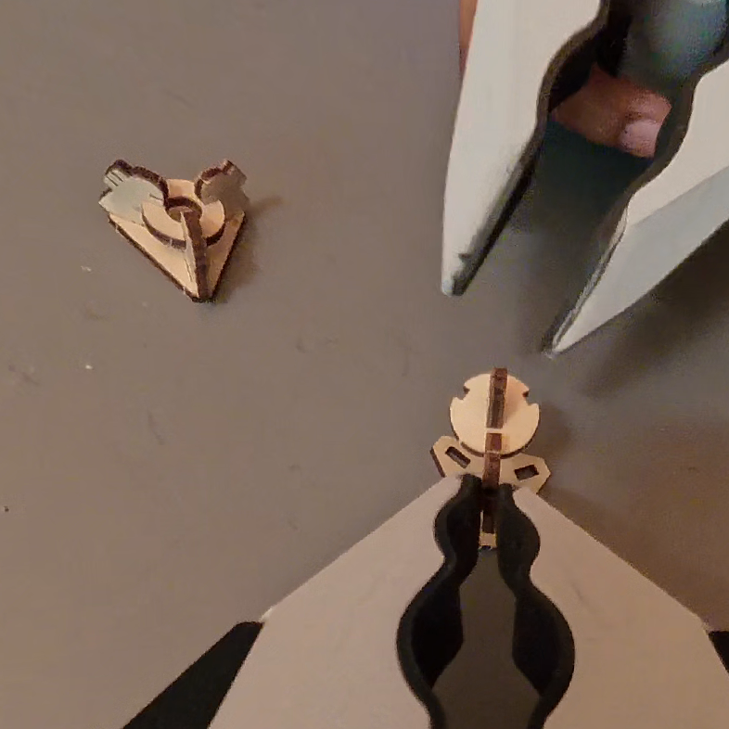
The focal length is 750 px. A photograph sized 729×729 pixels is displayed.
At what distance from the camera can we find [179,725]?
78 millimetres

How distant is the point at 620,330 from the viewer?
215mm

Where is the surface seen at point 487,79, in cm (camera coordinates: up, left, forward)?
(4.6, -2.3, 14.1)

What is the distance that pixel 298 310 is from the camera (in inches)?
7.71

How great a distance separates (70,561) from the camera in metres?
0.151

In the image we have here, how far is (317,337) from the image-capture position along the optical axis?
19.2 centimetres

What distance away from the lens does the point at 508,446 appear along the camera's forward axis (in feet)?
0.461

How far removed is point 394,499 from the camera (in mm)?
171

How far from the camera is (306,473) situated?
171mm

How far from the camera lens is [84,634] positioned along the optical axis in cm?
14.3
